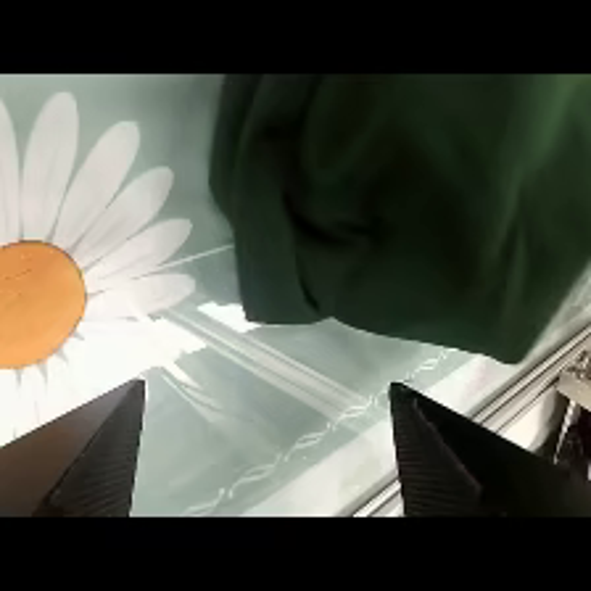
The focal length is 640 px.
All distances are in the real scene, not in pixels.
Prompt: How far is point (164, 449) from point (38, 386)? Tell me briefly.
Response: Around 2.5 in, point to point.

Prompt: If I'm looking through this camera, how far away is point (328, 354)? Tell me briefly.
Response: Looks like 11.6 in.

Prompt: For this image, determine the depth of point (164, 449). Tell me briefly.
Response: Estimated at 9.3 in.

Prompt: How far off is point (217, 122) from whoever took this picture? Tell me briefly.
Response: Looks like 8.2 in.

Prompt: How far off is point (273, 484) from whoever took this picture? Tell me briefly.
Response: Looks like 11.7 in.

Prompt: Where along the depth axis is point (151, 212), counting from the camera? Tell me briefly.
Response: Estimated at 7.9 in.

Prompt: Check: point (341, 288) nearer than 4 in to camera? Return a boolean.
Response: False

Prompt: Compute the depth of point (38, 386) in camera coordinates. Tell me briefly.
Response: Looks like 7.4 in.

